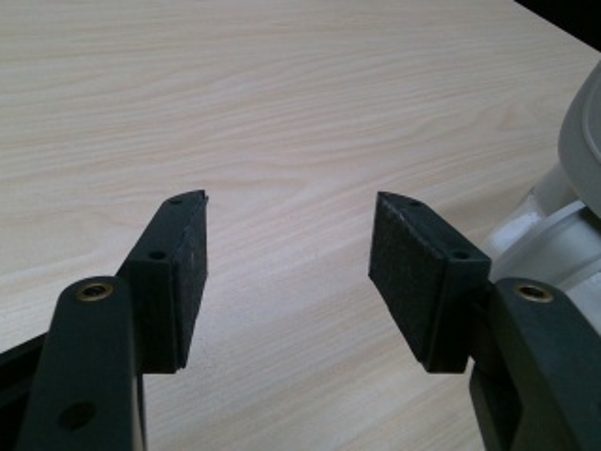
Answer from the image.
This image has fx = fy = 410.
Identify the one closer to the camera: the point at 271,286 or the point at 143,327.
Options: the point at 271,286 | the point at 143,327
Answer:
the point at 143,327
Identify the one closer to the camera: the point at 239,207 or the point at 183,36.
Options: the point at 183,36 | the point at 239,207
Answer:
the point at 239,207
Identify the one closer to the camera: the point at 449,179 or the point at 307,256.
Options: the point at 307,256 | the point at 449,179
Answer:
the point at 307,256
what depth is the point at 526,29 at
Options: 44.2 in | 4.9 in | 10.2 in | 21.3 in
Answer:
21.3 in
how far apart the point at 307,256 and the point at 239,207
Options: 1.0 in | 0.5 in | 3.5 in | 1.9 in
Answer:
1.9 in
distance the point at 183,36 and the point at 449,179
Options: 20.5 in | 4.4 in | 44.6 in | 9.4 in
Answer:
9.4 in
